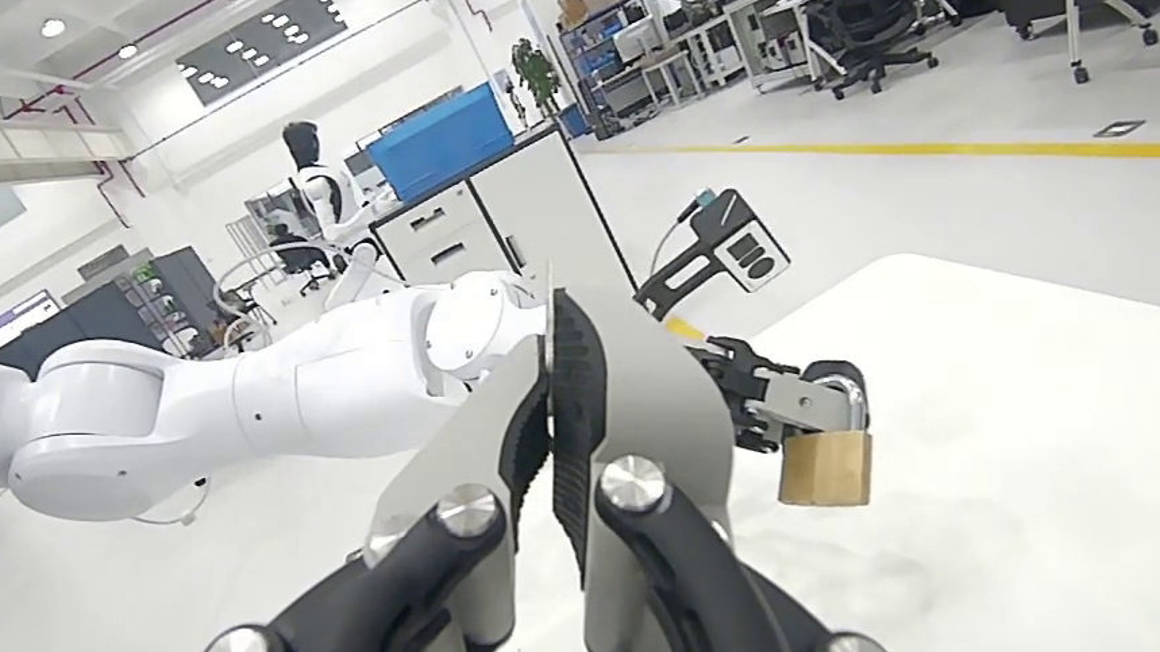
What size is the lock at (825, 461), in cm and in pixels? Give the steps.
Actual size ≈ 3.6 cm
Edge pixels: (825, 432), (825, 506)
Apparent size = 506 - 432 = 74 px
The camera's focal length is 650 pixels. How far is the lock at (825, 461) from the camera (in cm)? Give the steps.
Depth = focal length * actual size / apparent size = 650 * 3.6 / 74 = 31.6 cm
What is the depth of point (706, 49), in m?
6.538
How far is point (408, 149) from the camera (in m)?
2.360
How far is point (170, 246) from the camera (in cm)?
645.1
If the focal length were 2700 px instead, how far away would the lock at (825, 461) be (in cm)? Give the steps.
Depth = focal length * actual size / apparent size = 2700 * 3.6 / 74 = 131.4 cm
